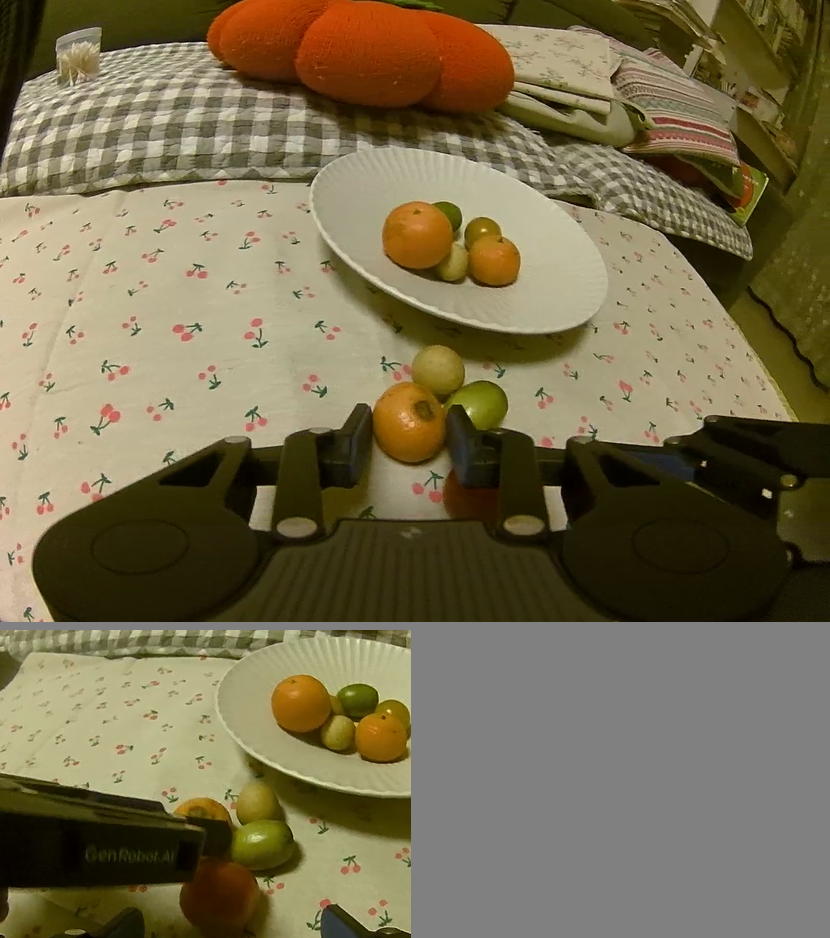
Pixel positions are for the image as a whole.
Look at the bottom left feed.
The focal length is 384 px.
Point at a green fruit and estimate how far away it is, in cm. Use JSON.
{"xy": [262, 846], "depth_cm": 19.3}
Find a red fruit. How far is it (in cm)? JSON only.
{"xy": [220, 902], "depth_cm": 16.6}
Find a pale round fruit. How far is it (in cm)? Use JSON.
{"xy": [259, 803], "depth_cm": 21.1}
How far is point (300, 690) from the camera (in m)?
0.236
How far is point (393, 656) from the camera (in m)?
0.297
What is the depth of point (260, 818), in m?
0.211
